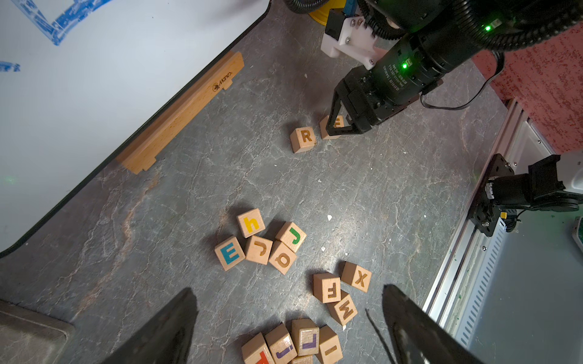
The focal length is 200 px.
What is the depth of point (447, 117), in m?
0.483
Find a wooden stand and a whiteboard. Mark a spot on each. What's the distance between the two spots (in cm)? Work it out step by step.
Wooden stand: pixel (136, 157), depth ≈ 21.6 cm
Whiteboard: pixel (98, 61), depth ≈ 17.0 cm
Offset across the image ≈ 7.0 cm
Depth offset = 21.6 − 17.0 = 4.6 cm
Distance = √(offset across the image² + depth offset²) = √(7.0² + 4.6²) = 8.4 cm
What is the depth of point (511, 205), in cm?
43.0
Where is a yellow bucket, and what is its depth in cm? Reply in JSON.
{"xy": [318, 15], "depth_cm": 39.0}
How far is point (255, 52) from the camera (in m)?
0.347
